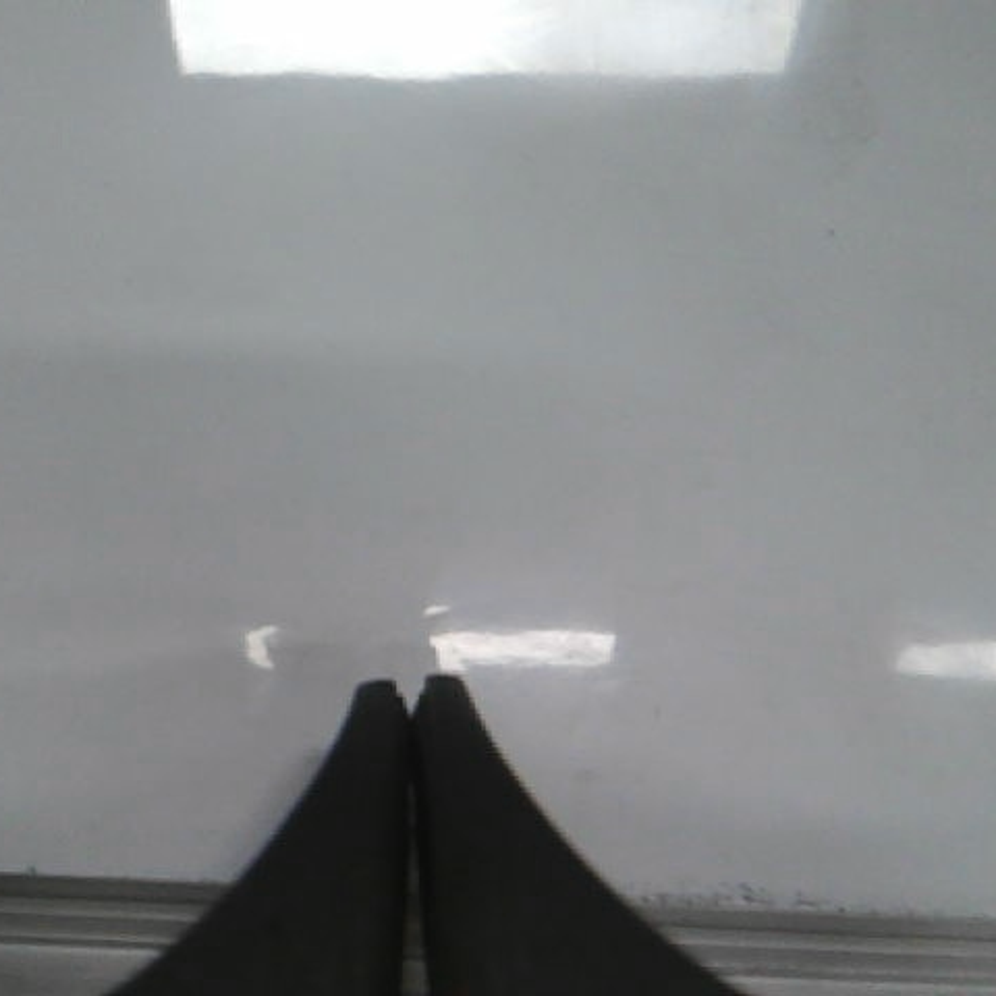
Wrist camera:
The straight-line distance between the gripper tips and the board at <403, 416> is 5.1 cm.
